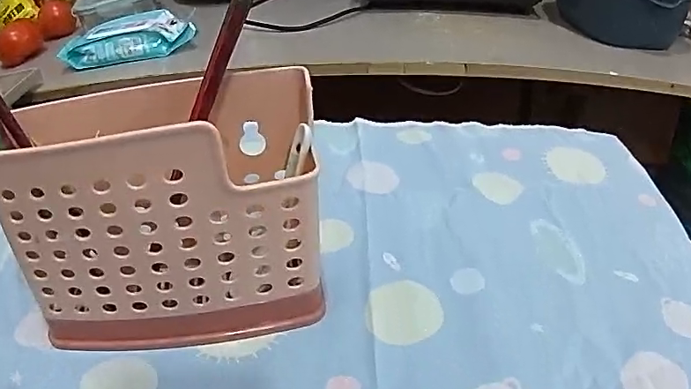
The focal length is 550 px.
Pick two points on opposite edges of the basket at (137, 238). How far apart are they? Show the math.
Real size: about 15.8 cm
Opposite edges: (135, 87), (170, 346)
Size in the image = sqrt((170 - 135)^2 + (346 - 87)^2) = 261 px
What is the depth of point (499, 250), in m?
0.369
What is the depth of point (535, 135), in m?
0.486
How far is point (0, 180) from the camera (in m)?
0.260
